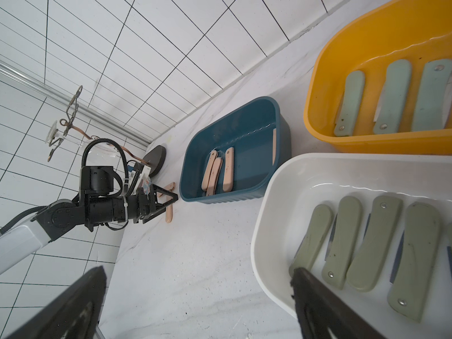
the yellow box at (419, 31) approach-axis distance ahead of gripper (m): 0.208
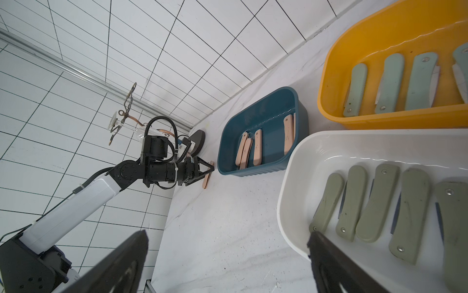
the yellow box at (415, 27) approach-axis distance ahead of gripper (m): 0.220
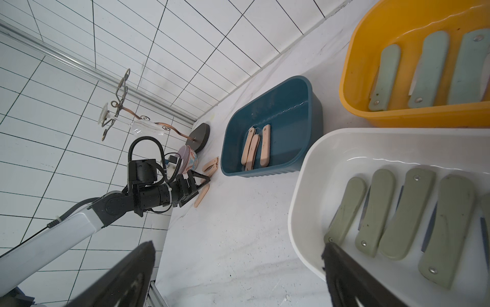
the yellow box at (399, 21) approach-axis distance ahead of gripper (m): 0.225
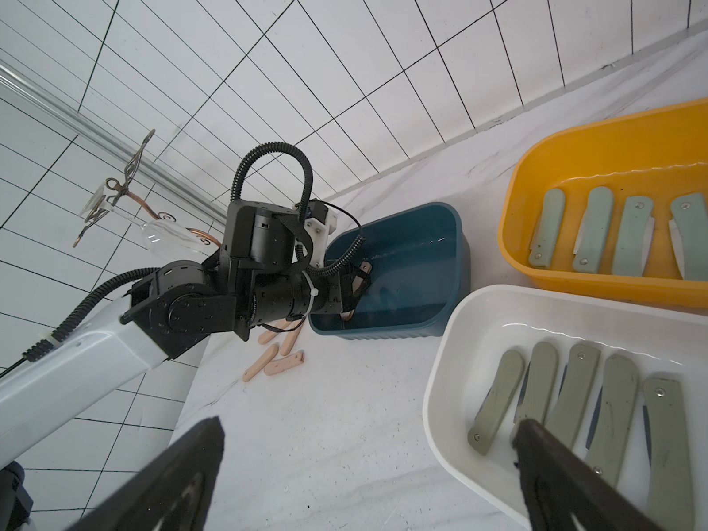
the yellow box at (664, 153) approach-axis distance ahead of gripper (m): 0.245
